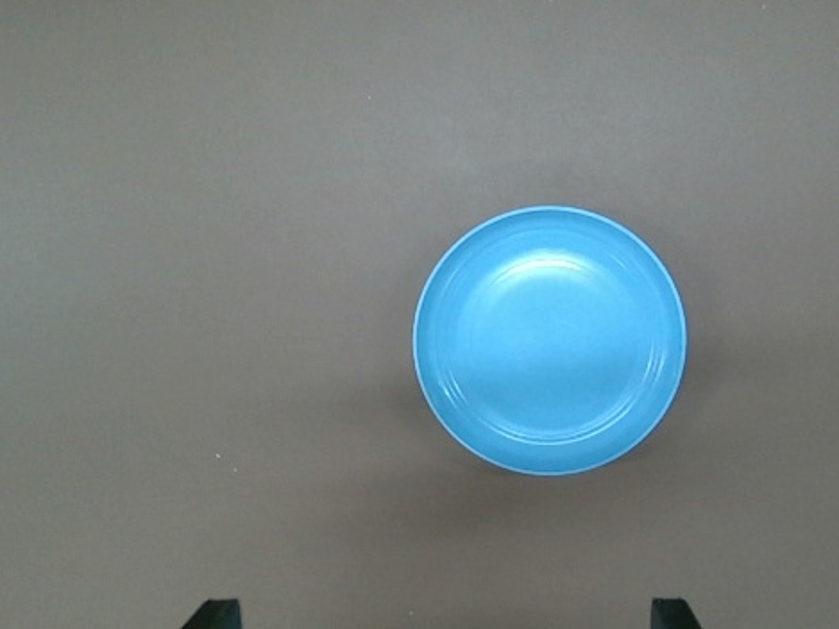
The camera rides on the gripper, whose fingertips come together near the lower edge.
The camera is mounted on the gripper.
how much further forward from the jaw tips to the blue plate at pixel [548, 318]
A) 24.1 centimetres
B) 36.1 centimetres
B
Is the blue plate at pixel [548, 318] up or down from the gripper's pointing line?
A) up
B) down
A
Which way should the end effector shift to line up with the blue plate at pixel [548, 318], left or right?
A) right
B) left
A
